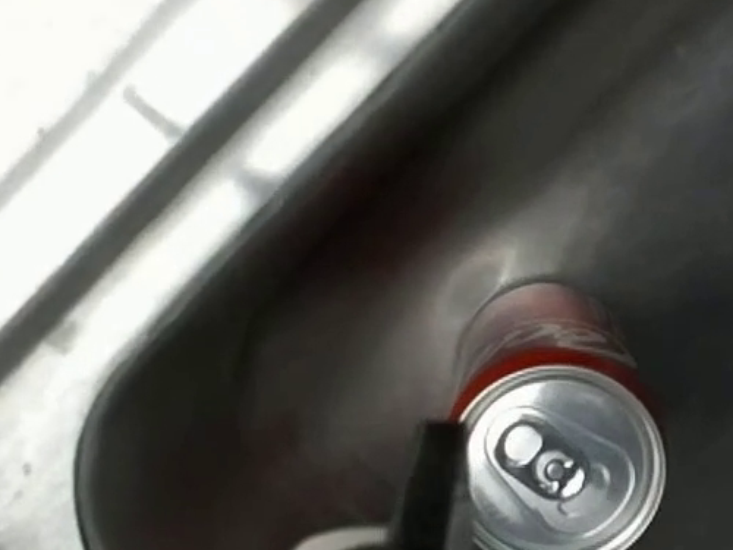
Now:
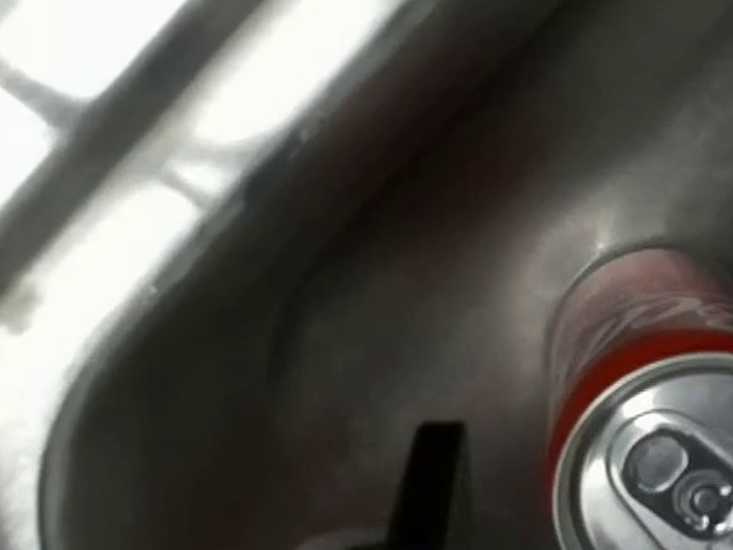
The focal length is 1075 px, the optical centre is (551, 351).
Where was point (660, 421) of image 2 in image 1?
[522, 414]
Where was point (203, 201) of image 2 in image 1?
[195, 263]
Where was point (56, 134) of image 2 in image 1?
[96, 219]
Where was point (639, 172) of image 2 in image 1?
[529, 221]
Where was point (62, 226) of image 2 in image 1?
[97, 280]
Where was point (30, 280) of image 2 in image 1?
[73, 318]
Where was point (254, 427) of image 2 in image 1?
[221, 425]
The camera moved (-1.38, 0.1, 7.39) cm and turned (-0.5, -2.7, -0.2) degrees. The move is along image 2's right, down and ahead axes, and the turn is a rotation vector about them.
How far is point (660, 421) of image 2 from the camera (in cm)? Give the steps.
In image 1: (522, 414)
Lens distortion: small
With the camera's turn undone = (522, 414) rotated by (0.5, 2.7, 0.2) degrees = (572, 405)
Disparity in x = 572 - 660 = -88 px
Pixels from centre = 572 - 551 = 21 px
Depth = (focal length * move right - pixels from centre * move ahead) / disparity = (1075 * (-1.38) - 21 * 7.39) / (-88) = (-1483.5 - 155.19) / (-88) = -1638.69 / (-88) = 18.6 cm
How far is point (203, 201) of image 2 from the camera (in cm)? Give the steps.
In image 1: (195, 263)
Lens distortion: small
With the camera's turn undone = (195, 263) rotated by (0.5, 2.7, 0.2) degrees = (250, 254)
Disparity in y = 254 - 201 = 53 px
Pixels from centre = 254 - 351 = -97 px
Depth = (focal length * move down - pixels from centre * move ahead) / disparity = (1075 * 0.1 - (-97) * 7.39) / 53 = (107.5 - (-716.83)) / 53 = 824.33 / 53 = 15.6 cm
